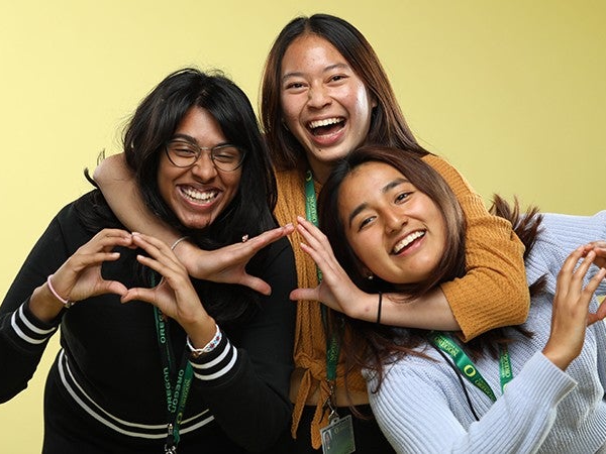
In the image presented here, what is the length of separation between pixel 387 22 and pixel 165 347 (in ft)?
6.58

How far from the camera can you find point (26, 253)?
3.49m

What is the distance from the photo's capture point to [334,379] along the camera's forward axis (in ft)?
7.07

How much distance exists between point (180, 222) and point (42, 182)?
4.92ft

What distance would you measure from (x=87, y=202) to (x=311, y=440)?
23.7 inches

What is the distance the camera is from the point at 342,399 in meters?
2.18

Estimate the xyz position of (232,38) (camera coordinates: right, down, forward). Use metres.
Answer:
(-0.21, -0.57, 3.58)

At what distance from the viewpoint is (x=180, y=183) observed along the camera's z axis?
6.68ft

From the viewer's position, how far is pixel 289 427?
88.4 inches

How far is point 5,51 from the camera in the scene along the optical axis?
3391mm

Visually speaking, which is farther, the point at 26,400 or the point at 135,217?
the point at 26,400

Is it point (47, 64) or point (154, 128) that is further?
point (47, 64)

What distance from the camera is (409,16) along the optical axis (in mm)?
3802

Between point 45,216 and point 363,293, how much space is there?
172 centimetres

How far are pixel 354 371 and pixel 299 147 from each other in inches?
18.7

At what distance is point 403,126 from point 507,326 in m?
0.48

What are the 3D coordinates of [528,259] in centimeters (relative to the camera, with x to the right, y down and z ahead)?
(41, 6, 214)

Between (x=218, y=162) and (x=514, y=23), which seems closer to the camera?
(x=218, y=162)

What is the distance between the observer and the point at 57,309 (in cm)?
192

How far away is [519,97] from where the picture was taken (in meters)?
3.93

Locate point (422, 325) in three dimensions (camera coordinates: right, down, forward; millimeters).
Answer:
(204, 167, 2004)
